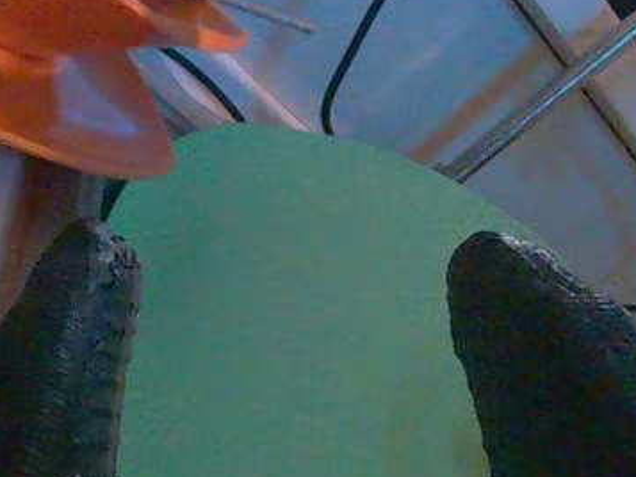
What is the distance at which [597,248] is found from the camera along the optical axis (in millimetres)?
629

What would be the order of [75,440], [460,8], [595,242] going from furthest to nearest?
[595,242]
[460,8]
[75,440]

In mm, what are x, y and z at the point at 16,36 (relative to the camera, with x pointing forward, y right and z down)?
(251, -111, -75)

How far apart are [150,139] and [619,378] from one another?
0.23 m

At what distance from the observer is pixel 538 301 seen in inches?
3.33

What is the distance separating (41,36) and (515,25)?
348mm

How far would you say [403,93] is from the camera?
0.52m

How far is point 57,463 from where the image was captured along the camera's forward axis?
0.199 ft

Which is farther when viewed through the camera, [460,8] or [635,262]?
[635,262]

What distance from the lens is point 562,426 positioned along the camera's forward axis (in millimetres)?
75

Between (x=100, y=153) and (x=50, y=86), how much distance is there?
0.06 m

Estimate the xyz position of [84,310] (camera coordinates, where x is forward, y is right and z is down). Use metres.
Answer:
(0.075, -0.025, 0.008)

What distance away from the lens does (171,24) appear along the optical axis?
24.0 cm

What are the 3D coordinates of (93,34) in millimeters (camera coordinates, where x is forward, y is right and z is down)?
(246, -80, -72)

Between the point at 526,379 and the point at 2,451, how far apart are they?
55 mm

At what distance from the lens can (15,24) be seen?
24.2 cm

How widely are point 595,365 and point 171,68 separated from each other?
0.41 m

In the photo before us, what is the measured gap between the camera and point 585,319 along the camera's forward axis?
80mm

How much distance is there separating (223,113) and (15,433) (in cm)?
42.6

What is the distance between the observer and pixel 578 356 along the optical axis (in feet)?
0.25

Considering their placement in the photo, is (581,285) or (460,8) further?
(460,8)

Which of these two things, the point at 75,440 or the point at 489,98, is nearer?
the point at 75,440

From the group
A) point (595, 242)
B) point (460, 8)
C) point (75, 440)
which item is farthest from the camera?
point (595, 242)
